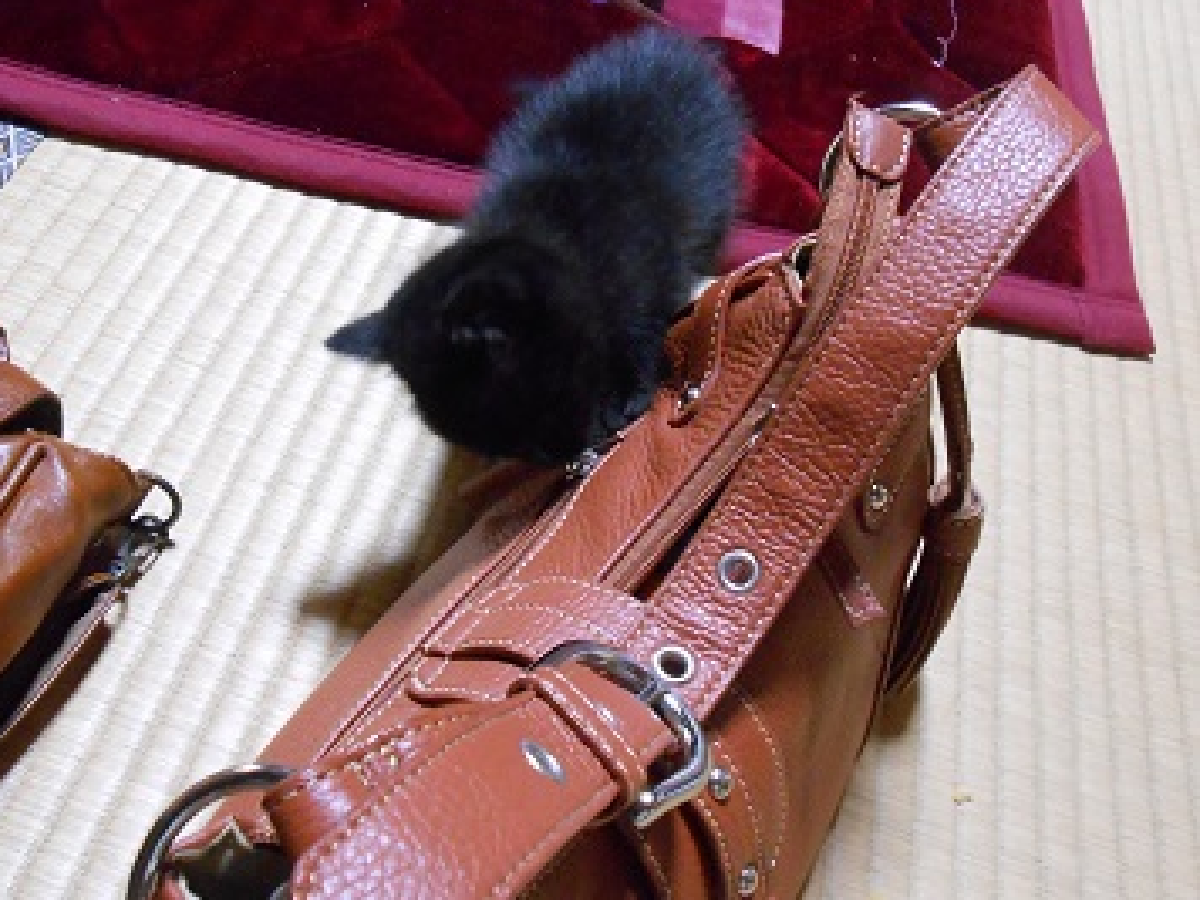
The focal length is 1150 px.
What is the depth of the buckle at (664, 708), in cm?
25.2
